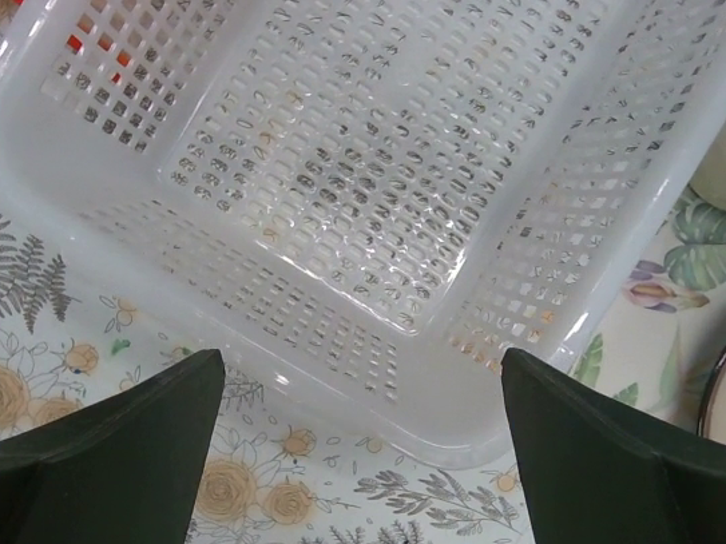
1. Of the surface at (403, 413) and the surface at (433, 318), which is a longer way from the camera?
The surface at (433, 318).
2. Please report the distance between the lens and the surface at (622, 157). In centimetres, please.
25.9 cm.
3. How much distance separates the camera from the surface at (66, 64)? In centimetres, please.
22.6 cm.
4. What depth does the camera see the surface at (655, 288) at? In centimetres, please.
33.0 cm.
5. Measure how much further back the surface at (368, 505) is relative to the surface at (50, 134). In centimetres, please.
9.5 cm.
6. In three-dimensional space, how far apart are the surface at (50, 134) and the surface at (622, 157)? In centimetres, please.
26.5 cm.
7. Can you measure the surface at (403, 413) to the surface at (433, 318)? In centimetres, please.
10.2 cm.
